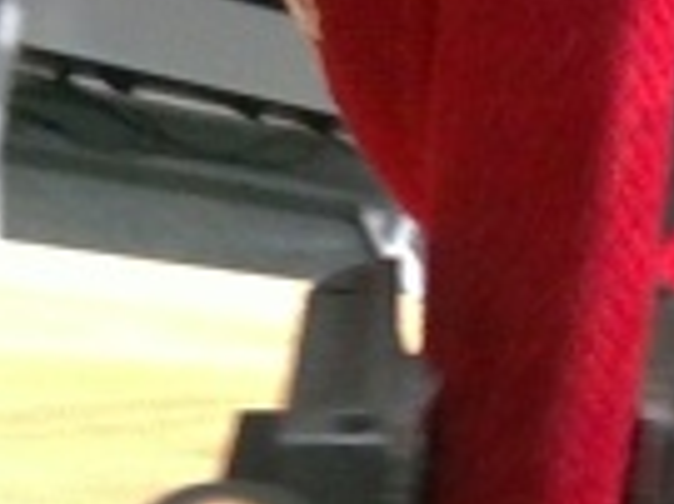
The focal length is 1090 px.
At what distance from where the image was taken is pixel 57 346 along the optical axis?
448 mm

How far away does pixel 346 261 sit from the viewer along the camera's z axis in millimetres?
1972

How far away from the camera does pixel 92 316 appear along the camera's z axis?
47.5 cm

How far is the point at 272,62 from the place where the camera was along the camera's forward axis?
71.18 inches

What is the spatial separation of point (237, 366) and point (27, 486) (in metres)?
0.125

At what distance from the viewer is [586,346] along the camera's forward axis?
0.247ft

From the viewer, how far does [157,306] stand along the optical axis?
1.635 feet

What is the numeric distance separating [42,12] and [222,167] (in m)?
0.552

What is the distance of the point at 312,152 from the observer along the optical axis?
236.5 centimetres

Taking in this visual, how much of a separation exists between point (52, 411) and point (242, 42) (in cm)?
142.4

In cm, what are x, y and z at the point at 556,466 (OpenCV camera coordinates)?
(1.6, 1.6, 7.7)

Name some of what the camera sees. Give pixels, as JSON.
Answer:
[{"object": "red brim", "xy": [526, 97]}]

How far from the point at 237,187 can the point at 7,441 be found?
1.720 meters

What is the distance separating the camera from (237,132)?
91.39 inches

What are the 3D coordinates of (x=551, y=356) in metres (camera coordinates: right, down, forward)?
(0.016, 0.008, 0.077)
